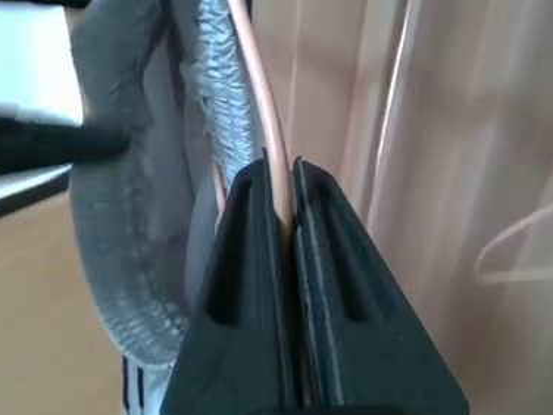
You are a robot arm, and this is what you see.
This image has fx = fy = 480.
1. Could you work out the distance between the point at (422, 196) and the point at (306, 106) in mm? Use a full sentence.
The direct distance between the point at (422, 196) and the point at (306, 106) works out to 269 millimeters.
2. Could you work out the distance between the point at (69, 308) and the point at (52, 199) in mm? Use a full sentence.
The direct distance between the point at (69, 308) and the point at (52, 199) works out to 572 millimeters.
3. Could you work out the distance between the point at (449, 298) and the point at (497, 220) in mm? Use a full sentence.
The direct distance between the point at (449, 298) and the point at (497, 220) works out to 205 millimeters.
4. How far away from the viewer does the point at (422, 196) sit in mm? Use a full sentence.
The point at (422, 196) lies at roughly 844 millimeters from the camera.
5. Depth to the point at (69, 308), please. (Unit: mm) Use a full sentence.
The estimated depth of the point at (69, 308) from the camera is 1398 millimeters.
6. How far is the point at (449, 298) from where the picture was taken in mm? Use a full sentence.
From the look of it, the point at (449, 298) is 913 millimeters from the camera.
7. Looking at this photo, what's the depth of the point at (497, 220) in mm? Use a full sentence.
The z-distance from the camera to the point at (497, 220) is 776 millimeters.
